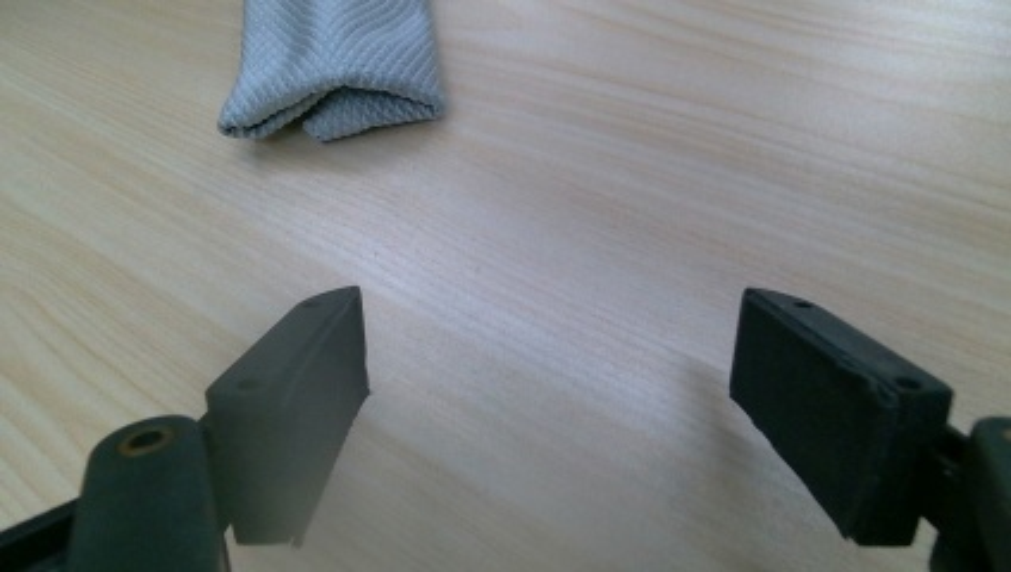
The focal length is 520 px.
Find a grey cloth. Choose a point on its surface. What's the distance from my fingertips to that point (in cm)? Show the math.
Where the fingertips would meet: at (545, 315), depth: about 11.2 cm
Grey cloth: at (339, 70), depth: about 14.1 cm
Ahead = object depth - fingertip depth = 14.1 - 11.2 = 2.9 cm
Right of the fingertips: about -5.4 cm
Down from the fingertips: about -6.5 cm
Distance = sqrt(ahead^2 + right^2 + down^2) = sqrt(2.9^2 + (-5.4)^2 + (-6.5)^2) = 8.9 cm
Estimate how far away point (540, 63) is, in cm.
16.7
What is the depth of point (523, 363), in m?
0.126
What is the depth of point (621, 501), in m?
0.111
